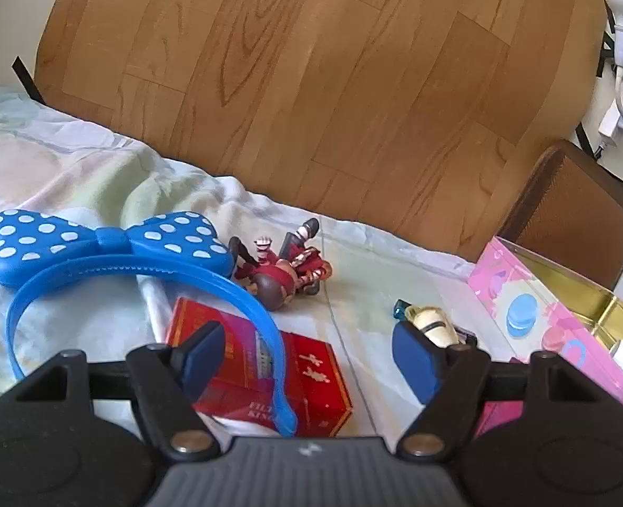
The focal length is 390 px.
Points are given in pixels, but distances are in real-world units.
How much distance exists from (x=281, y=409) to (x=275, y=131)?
377 mm

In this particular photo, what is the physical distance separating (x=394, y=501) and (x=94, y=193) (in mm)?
292

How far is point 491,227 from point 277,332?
478 millimetres

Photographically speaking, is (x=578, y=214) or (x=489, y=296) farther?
(x=578, y=214)

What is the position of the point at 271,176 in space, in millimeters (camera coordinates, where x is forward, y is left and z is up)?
(491, 51, 97)

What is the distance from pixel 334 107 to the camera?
45.3cm

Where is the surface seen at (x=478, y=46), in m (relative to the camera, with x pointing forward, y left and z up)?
(0.423, -0.217, 0.264)

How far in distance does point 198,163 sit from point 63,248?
12.51 inches

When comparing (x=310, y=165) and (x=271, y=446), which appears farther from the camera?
(x=310, y=165)

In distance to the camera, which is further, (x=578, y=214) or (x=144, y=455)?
(x=578, y=214)

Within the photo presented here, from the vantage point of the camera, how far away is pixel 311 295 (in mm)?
299

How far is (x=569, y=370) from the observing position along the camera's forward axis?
78 mm

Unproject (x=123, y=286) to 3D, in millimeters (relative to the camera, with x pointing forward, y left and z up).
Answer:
(208, 109, -20)

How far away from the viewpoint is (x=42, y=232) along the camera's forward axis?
0.596 ft

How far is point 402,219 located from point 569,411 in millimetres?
491

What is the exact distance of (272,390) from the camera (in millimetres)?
158

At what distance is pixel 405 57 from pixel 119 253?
39.5cm

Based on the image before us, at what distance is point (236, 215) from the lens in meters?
0.365

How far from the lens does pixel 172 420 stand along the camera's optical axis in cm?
6.6

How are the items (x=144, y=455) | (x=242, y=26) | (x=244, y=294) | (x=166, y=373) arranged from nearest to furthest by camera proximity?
1. (x=144, y=455)
2. (x=166, y=373)
3. (x=244, y=294)
4. (x=242, y=26)

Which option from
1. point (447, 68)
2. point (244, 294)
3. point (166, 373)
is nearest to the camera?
point (166, 373)

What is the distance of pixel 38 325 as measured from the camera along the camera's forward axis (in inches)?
6.00

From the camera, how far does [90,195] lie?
260 mm
